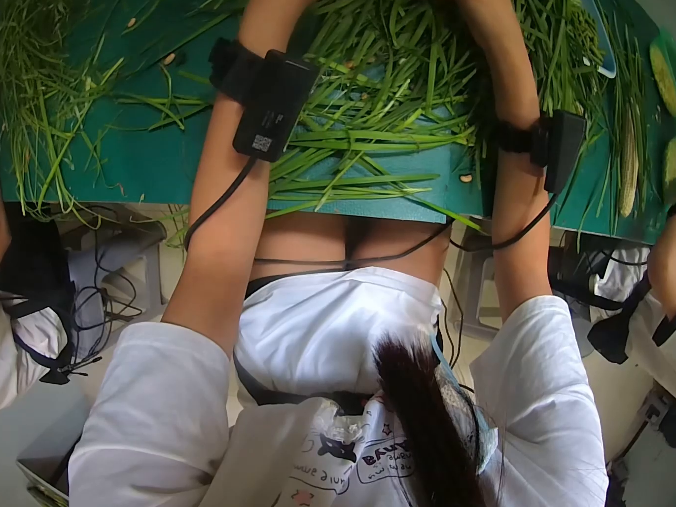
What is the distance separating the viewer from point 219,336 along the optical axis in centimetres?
20.1

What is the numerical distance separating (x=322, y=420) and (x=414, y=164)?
9.63 inches

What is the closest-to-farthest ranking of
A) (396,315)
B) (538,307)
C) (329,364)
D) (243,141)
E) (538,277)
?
1. (243,141)
2. (538,307)
3. (538,277)
4. (329,364)
5. (396,315)

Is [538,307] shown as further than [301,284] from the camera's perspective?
No

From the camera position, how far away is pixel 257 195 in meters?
0.236

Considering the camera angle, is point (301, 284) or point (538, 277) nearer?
point (538, 277)

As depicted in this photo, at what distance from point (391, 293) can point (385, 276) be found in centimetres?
4.1

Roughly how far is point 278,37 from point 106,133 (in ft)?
0.774

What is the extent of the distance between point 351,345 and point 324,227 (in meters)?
0.188

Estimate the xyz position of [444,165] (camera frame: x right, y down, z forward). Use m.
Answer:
(0.110, -0.088, 0.287)

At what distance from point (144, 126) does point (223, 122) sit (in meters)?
0.138

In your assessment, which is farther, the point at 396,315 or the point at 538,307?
the point at 396,315

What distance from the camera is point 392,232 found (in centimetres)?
47.2

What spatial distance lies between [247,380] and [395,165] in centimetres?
34.6

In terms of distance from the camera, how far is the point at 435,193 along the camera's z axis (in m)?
0.292

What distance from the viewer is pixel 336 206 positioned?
0.286 metres

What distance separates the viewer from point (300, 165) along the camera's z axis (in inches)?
10.49

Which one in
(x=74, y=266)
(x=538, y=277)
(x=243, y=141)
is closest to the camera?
(x=243, y=141)

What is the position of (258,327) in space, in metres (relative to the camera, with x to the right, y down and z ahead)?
(-0.108, 0.103, 0.399)

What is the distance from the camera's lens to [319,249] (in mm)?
478

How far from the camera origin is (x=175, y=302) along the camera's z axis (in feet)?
0.666

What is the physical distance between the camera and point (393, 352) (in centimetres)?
28.2

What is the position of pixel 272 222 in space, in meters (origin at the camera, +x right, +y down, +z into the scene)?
(-0.097, -0.046, 0.440)
